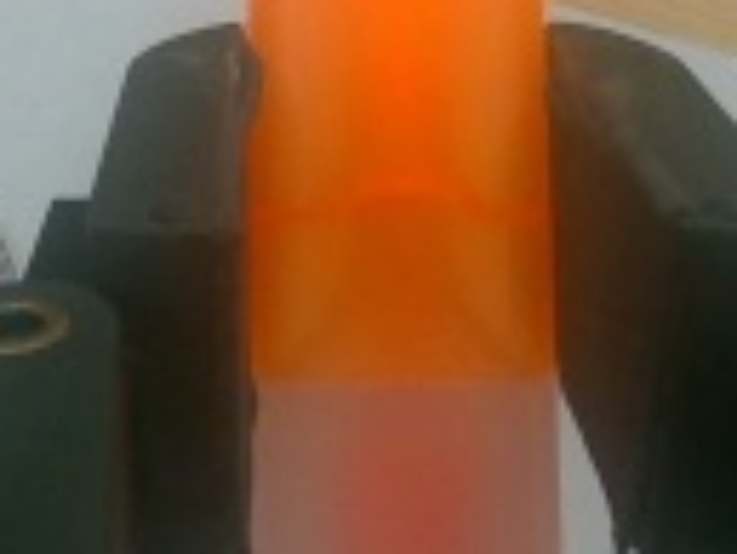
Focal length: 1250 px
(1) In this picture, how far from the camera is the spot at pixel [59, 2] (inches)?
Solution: 12.8 in
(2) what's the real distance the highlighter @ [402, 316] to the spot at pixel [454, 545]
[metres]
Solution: 0.018 m
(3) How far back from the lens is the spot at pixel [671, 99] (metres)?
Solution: 0.093 m
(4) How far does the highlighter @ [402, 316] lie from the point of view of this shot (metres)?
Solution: 0.099 m
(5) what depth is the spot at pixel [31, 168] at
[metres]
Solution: 0.293 m
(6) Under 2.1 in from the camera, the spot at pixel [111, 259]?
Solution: Nope
